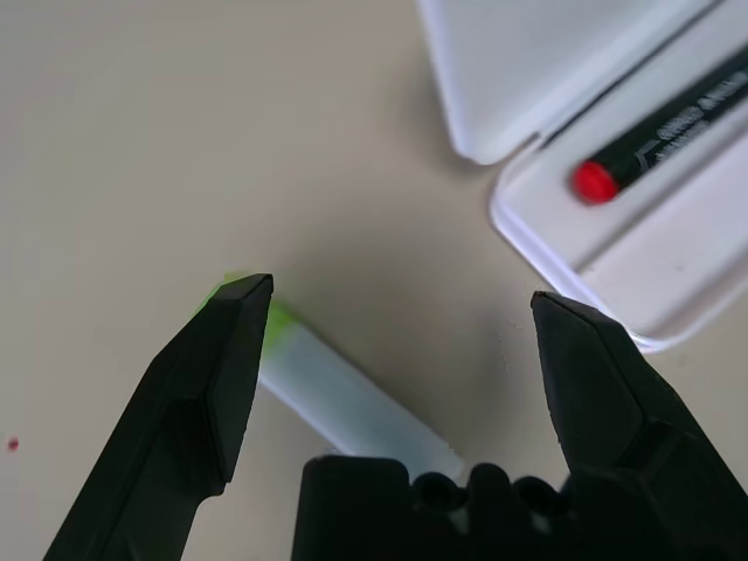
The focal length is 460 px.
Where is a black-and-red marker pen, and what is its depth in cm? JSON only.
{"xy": [694, 110], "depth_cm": 16.3}
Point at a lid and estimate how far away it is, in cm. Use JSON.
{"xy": [518, 64], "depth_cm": 15.4}
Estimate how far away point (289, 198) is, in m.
0.193
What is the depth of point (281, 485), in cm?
16.5
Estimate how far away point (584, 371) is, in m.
0.094
